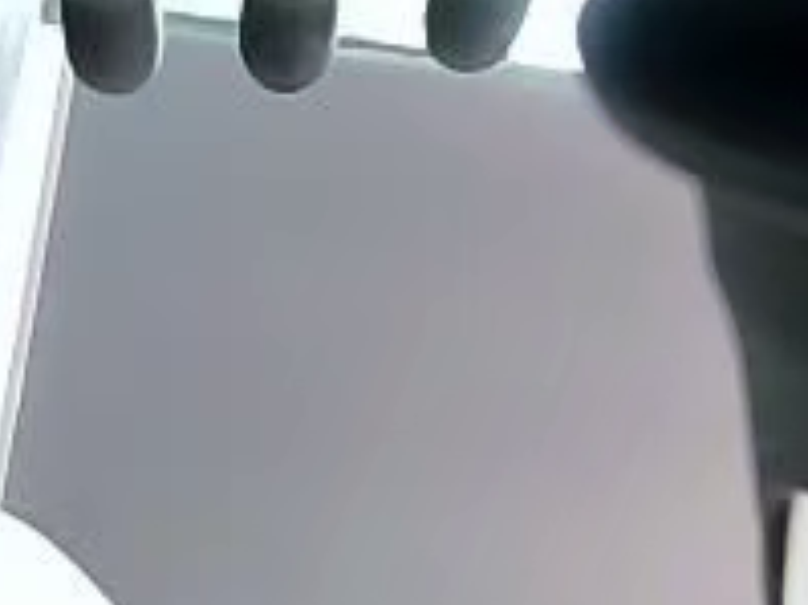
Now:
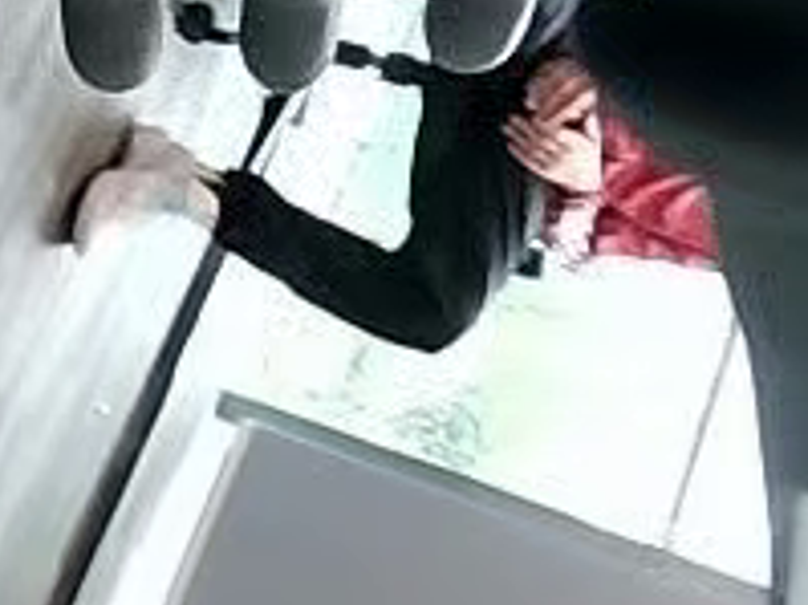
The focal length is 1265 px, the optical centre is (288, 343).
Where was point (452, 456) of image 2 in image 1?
hidden
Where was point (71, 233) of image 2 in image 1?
out of view
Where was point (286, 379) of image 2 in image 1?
out of view
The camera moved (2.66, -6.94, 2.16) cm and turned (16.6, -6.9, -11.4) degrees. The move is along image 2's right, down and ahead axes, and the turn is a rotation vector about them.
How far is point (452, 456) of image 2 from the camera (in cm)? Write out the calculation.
Same point in image 1: hidden, so can't triangulate
Depth by eye: about 188.4 cm
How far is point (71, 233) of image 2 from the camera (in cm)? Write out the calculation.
Same point in image 1: out of view, so can't triangulate
Depth by eye: about 142.2 cm
